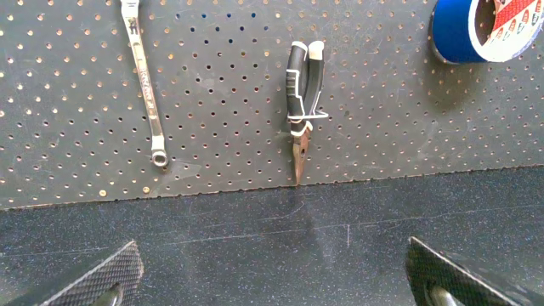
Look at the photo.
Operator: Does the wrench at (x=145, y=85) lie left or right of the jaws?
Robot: To bring the tool in line with the wrench at (x=145, y=85), nudge it left.
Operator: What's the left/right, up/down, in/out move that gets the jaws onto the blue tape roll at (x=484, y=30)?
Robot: For the tool tip to get to the blue tape roll at (x=484, y=30), move it 24.1 cm right, 6.0 cm up and 30.2 cm forward.
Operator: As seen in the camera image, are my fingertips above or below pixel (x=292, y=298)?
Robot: The fingertips appear above pixel (x=292, y=298) in the camera image.
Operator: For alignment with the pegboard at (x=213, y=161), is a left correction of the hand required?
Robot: yes
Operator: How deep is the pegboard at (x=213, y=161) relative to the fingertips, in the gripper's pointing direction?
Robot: Ignoring sideways offset, the pegboard at (x=213, y=161) is ahead of the fingertips along the gripper's pointing direction by 22.7 cm.
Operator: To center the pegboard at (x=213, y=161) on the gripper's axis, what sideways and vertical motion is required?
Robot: Aligning the claw with the pegboard at (x=213, y=161) in the tool frame takes 8.1 cm left and 8.9 cm down.
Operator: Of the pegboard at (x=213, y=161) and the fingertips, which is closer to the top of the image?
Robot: The pegboard at (x=213, y=161) is closer to the top edge than the fingertips.
